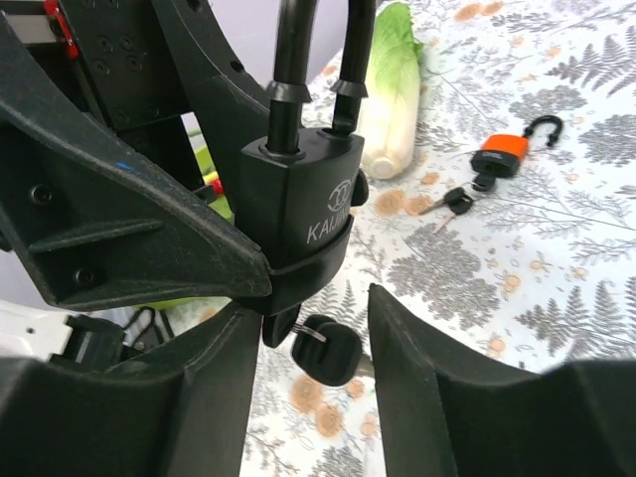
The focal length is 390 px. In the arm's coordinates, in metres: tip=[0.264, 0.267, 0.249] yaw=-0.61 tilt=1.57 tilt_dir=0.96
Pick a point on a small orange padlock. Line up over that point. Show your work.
Small orange padlock: pixel (500, 158)
Spot straight below the gripper: (314, 293)
Gap right in the image ≈ 0.088 m
Gap up in the image ≈ 0.235 m
Image right, in the arm's axes = (cos(yaw), sin(yaw)) = (cos(-0.61), sin(-0.61)) = (0.820, -0.573)
Image up, in the arm's axes = (-sin(yaw), cos(yaw)) = (0.573, 0.820)
Move = gap right · image right + gap up · image up = 0.088 · (0.820, -0.573) + 0.235 · (0.573, 0.820) = (0.207, 0.142) m
Target = tip + move = (0.264, 0.267) + (0.207, 0.142) = (0.471, 0.409) m
Distance to move = √(0.207² + 0.142²) = 0.251 m
Lined up before the move (within 0.02 m)? 0.251 ≥ 0.02, so no
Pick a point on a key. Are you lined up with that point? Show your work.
Key: pixel (460, 208)
Spot straight below the gripper: (314, 293)
Gap right in the image ≈ 0.036 m
Gap up in the image ≈ 0.211 m
Image right, in the arm's axes = (cos(yaw), sin(yaw)) = (cos(-0.61), sin(-0.61)) = (0.820, -0.573)
Image up, in the arm's axes = (-sin(yaw), cos(yaw)) = (0.573, 0.820)
Move = gap right · image right + gap up · image up = 0.036 · (0.820, -0.573) + 0.211 · (0.573, 0.820) = (0.150, 0.152) m
Target = tip + move = (0.264, 0.267) + (0.150, 0.152) = (0.414, 0.419) m
Distance to move = √(0.150² + 0.152²) = 0.214 m
Lined up (within 0.02 m)? 0.214 ≥ 0.02, so no
